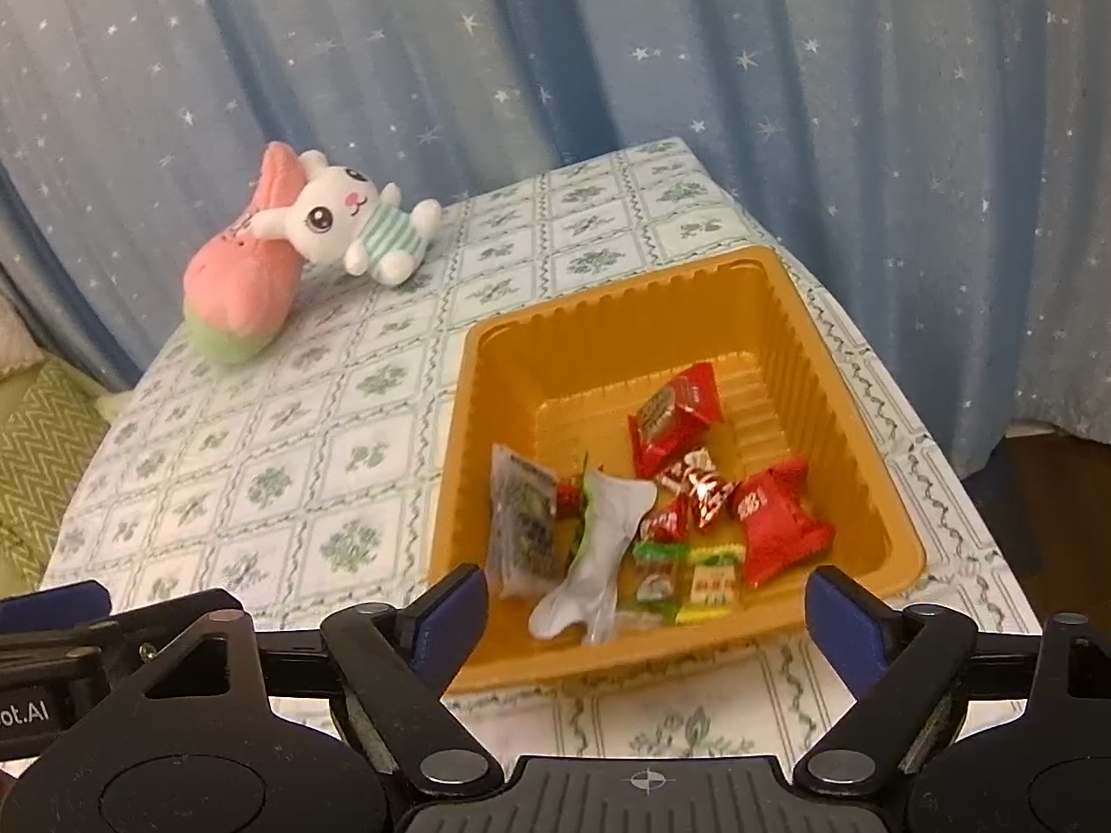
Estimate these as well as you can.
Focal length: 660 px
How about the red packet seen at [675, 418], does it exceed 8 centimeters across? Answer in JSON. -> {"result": false}
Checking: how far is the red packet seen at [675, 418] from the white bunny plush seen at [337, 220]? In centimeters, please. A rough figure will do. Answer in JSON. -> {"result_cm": 46}
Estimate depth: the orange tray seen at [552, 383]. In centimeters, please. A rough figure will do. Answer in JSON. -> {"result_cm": 46}
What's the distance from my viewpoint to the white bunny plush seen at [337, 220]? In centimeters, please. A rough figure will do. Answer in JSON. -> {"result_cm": 61}
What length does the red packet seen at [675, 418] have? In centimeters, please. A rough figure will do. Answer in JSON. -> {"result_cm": 6}
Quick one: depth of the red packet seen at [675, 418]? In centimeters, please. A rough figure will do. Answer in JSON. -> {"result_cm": 37}
